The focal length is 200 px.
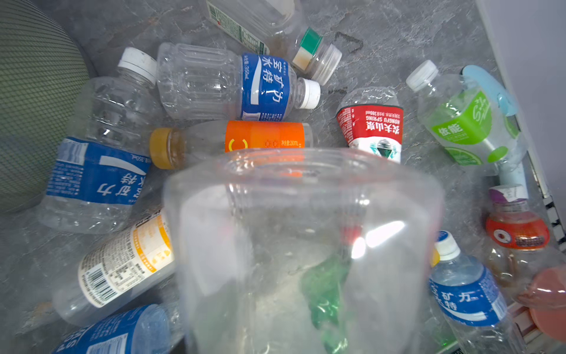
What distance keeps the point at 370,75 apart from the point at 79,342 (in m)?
0.41

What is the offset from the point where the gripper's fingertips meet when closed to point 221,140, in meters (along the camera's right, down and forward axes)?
(-0.060, -0.080, 0.093)

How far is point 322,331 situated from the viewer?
0.221 feet

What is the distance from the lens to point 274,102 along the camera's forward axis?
0.20 metres

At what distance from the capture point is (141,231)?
17.6 cm

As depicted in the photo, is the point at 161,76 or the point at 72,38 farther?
the point at 72,38

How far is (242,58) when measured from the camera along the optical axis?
19.1cm

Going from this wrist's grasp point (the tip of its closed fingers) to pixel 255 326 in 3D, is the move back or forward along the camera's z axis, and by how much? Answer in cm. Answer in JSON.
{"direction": "back", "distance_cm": 3.0}

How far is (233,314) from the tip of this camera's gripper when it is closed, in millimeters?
28

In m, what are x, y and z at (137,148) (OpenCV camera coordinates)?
(-0.143, -0.023, 0.191)

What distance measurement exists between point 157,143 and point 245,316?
0.17 m

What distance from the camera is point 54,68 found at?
17.7 cm

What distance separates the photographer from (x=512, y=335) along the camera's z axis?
21.4 centimetres

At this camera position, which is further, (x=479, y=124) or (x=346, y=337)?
(x=479, y=124)

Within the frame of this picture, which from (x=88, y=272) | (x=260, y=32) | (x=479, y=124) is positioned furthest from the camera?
(x=479, y=124)

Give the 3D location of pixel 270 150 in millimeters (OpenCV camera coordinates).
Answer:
(-15, -21, 192)

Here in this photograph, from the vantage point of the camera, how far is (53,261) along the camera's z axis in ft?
0.69

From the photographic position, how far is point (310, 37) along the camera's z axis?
8.52 inches

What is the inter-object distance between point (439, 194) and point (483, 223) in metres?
0.09

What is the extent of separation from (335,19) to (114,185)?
31.9 centimetres

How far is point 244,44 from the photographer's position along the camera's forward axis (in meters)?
0.24

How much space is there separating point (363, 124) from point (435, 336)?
287 mm

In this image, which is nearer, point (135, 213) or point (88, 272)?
point (88, 272)

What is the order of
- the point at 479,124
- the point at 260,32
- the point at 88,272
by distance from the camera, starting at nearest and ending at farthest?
the point at 88,272 → the point at 260,32 → the point at 479,124

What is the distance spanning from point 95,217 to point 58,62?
13.7 cm

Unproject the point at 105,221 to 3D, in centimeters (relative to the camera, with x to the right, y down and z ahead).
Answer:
(-16.4, 4.0, 18.0)

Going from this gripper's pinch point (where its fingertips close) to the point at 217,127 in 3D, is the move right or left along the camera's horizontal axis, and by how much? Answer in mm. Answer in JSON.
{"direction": "left", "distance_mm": 66}
